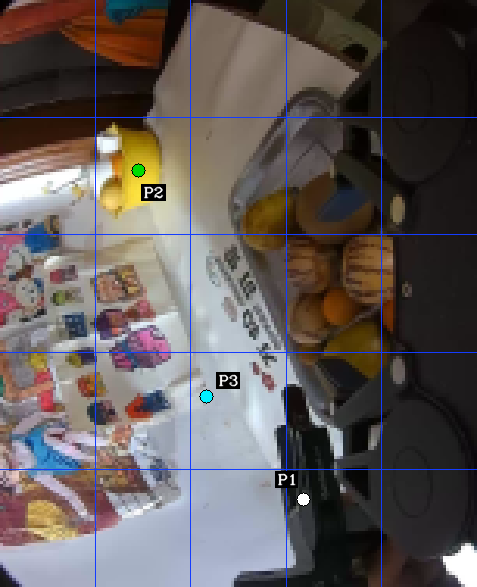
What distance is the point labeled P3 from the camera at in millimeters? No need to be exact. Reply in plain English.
The camera depth at the point labeled P3 is 451 millimetres.
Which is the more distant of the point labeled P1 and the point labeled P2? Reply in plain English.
In terms of distance to the camera, between the point labeled P1 and the point labeled P2 the larger belongs to the point labeled P2.
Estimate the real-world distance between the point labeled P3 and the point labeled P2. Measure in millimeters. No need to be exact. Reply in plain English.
Straight-line distance, the point labeled P3 to the point labeled P2: 436 millimetres.
